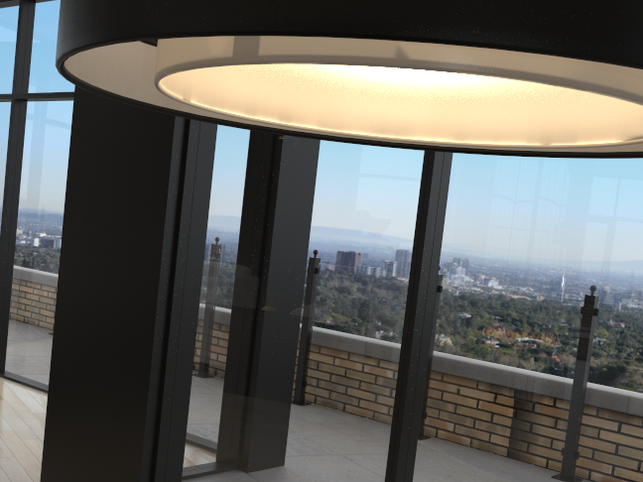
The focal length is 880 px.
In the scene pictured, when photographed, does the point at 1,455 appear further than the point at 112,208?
Yes

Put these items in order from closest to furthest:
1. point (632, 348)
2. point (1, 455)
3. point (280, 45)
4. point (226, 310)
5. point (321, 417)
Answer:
point (280, 45) → point (632, 348) → point (321, 417) → point (226, 310) → point (1, 455)

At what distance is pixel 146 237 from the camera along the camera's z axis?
3457 mm

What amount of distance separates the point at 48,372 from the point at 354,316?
3.60 meters

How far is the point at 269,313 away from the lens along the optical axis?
3.21 m

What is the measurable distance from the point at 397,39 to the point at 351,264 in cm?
257

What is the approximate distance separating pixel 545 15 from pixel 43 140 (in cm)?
602

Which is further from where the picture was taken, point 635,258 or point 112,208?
point 112,208

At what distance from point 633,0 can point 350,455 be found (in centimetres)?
265

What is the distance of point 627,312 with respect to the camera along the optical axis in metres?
2.45

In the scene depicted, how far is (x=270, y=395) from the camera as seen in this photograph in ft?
10.4

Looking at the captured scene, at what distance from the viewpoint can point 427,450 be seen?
279cm

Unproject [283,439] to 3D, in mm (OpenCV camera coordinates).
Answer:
(-138, 720, 3136)

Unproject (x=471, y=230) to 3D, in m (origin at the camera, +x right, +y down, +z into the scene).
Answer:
(0.46, -0.03, 2.74)

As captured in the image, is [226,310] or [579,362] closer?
[579,362]

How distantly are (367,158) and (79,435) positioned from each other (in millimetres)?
1757

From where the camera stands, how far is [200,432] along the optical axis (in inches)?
133

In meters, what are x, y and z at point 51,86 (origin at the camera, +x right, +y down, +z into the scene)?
(-1.88, -1.07, 6.02)

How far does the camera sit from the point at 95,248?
3.64 meters

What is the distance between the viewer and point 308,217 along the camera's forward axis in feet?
10.2

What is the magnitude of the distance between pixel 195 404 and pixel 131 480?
0.42 metres

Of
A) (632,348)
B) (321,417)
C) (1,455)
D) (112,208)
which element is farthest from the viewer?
(1,455)

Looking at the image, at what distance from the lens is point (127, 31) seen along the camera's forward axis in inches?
19.5
